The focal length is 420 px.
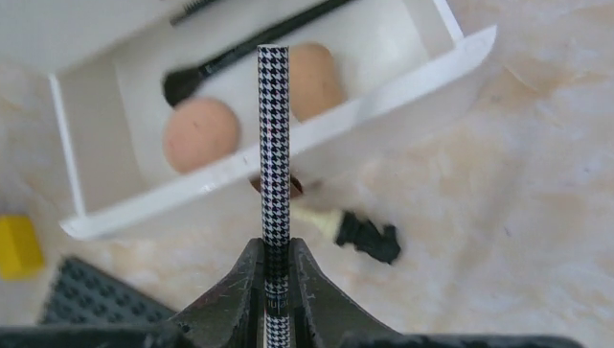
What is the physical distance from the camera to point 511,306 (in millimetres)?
244

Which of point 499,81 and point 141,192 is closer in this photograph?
point 499,81

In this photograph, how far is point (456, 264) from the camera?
10.07 inches

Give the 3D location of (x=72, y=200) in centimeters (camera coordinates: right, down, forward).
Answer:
(-20.2, 2.3, 34.6)

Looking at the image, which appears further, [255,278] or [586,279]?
[586,279]

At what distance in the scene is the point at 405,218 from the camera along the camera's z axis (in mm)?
269

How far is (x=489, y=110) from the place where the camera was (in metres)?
0.266

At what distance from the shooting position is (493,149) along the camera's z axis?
26.1 cm

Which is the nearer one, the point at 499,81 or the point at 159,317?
the point at 499,81

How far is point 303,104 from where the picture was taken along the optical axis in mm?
260

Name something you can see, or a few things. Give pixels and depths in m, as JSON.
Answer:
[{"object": "houndstooth pencil", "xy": [273, 149], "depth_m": 0.119}, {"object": "open drawer", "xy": [171, 192], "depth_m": 0.233}, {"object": "round puff", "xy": [201, 134], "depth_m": 0.291}, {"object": "dark brush", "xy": [268, 34], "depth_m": 0.299}]

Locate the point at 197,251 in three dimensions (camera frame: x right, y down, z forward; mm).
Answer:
(-82, 58, 306)

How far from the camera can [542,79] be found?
0.260 m

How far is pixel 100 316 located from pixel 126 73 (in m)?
0.196

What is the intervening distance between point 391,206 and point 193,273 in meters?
0.153

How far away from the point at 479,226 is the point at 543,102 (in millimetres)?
85

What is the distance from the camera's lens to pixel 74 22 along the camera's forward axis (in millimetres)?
236

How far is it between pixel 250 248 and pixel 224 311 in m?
0.046
